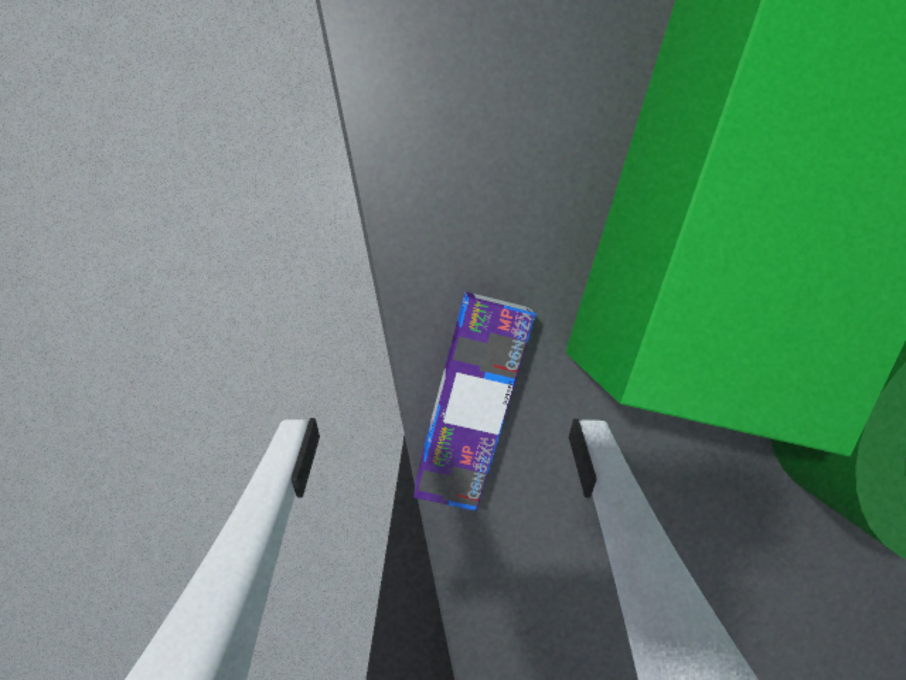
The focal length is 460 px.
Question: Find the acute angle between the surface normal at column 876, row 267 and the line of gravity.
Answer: approx. 0 deg

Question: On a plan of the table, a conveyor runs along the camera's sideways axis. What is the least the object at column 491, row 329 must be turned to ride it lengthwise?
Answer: approx. 76 deg

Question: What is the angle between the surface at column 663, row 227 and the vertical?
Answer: approx. 0 deg

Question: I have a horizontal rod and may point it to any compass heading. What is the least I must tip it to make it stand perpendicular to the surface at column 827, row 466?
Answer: approx. 0 deg

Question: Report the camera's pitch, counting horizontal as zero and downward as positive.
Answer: approx. 77 deg

